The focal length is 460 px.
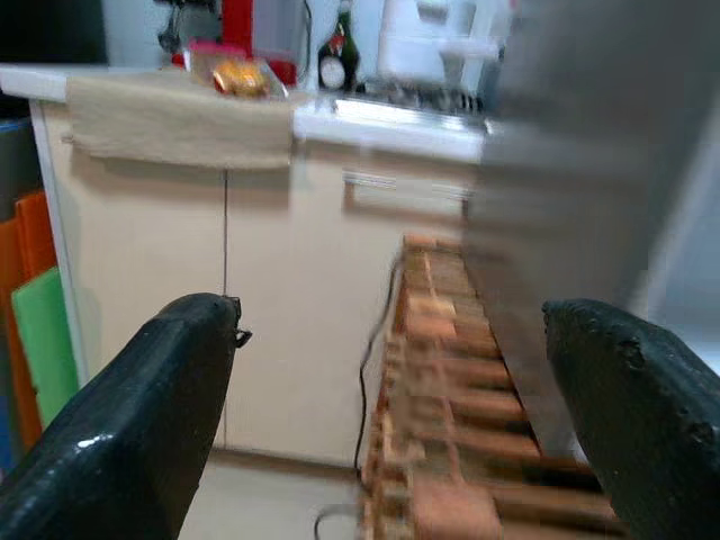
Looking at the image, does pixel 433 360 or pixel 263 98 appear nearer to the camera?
pixel 433 360

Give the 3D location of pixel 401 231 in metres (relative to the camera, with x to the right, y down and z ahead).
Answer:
(0.062, -0.050, 0.695)

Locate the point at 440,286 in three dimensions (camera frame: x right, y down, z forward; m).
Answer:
(0.099, 0.028, 0.568)

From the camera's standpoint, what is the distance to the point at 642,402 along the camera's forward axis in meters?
0.069

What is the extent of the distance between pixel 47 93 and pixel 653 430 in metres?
0.764

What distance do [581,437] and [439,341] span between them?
1.173 ft

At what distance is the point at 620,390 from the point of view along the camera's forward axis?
7.4 centimetres

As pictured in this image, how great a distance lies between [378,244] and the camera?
27.73 inches

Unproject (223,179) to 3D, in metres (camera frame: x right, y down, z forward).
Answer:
(-0.202, -0.124, 0.669)

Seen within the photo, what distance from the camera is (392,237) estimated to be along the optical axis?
0.699 meters

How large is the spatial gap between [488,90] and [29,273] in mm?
881

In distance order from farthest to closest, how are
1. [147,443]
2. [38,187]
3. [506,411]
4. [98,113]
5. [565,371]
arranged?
[38,187], [98,113], [506,411], [565,371], [147,443]

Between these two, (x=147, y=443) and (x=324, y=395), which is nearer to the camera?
(x=147, y=443)

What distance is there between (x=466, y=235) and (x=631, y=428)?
61.8 cm

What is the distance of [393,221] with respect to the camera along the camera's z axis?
2.258 ft

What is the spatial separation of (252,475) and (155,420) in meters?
1.004

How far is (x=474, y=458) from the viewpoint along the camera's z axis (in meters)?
0.315

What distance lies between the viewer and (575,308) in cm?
9.3

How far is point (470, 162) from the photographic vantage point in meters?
0.647

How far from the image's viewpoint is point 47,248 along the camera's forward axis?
74.6 centimetres

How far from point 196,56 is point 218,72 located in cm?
14.5

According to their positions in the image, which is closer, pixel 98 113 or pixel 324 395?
pixel 98 113

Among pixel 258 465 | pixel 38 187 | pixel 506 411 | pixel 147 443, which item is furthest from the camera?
pixel 258 465
